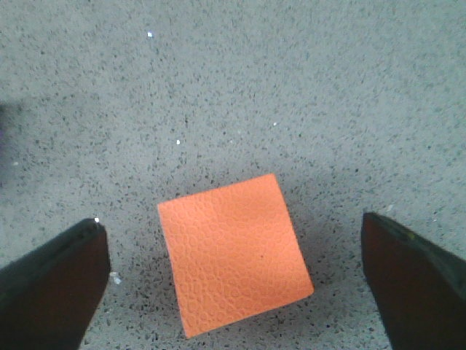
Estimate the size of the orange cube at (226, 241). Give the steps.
Physical size ≈ 5.8 cm
Opposite edges: (209, 190), (251, 315)
Size in pixels = √((251 - 209)² + (315 - 190)²) = 132 px
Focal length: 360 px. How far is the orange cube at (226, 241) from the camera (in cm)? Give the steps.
Depth = focal length · physical size / size in pixels = 360 · 5.8 / 132 = 15.8 cm
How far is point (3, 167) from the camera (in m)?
0.238
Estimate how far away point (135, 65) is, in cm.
27.8
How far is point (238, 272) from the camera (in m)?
0.157
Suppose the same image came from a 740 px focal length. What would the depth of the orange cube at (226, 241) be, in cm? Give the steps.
Depth = focal length · physical size / size in pixels = 740 · 5.8 / 132 = 32.5 cm
